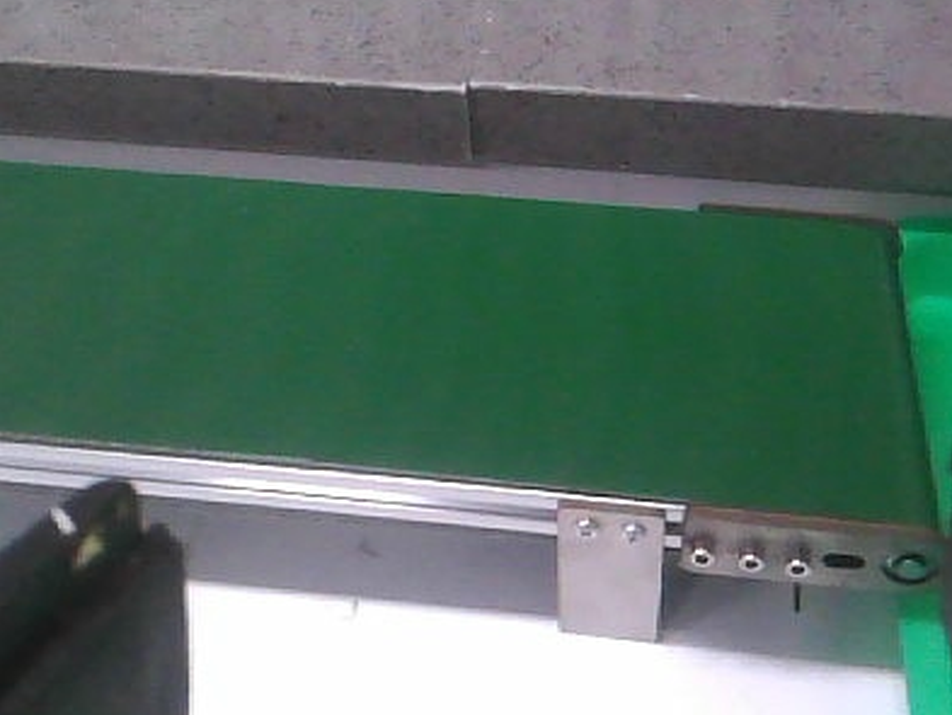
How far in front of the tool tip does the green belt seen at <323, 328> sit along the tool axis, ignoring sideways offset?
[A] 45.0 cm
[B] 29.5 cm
B
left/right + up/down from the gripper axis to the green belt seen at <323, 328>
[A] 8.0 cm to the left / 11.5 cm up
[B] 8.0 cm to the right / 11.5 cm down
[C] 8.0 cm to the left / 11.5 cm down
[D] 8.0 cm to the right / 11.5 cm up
C
